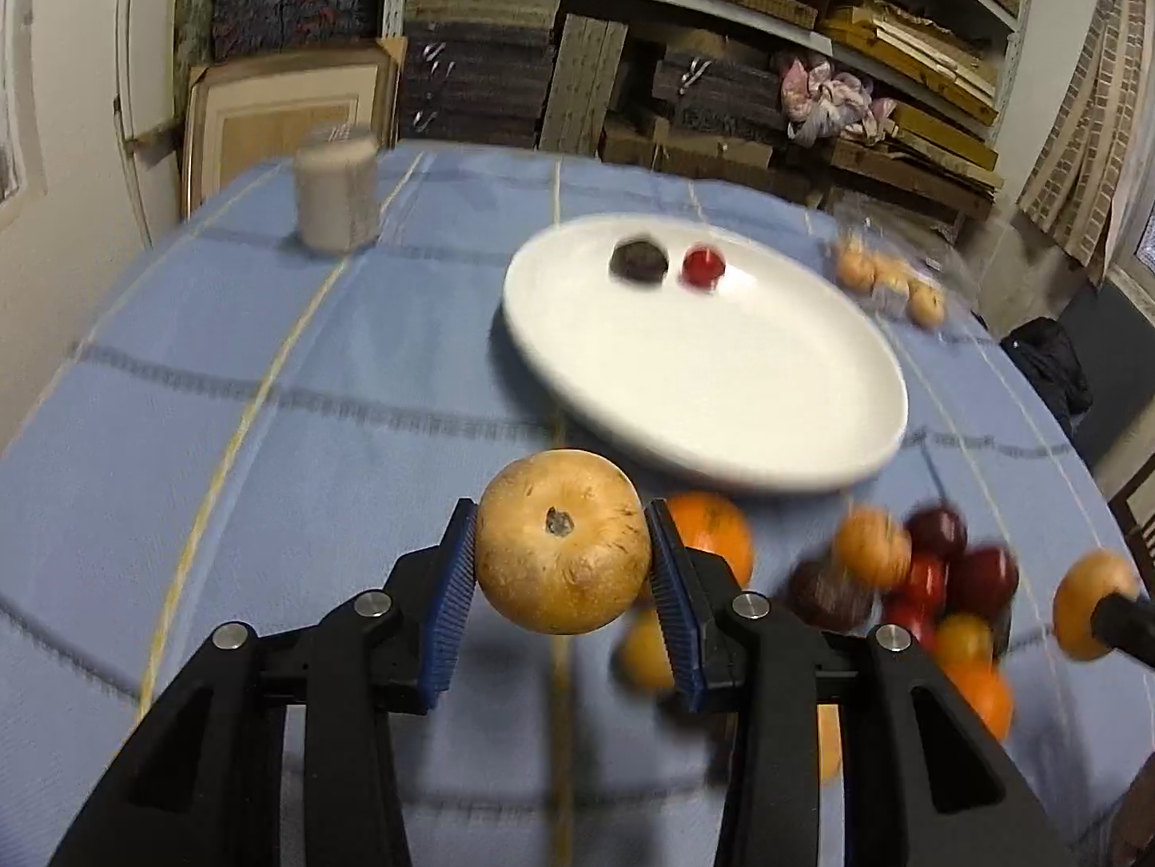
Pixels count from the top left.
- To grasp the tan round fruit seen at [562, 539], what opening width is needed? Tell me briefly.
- Just about 1.5 inches.
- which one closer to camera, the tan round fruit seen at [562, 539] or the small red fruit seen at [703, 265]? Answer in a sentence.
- It's the tan round fruit.
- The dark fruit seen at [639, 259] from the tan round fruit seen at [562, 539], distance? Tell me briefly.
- Somewhere around 10.6 inches.
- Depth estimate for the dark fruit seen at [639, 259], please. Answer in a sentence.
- It's 13.2 inches away.
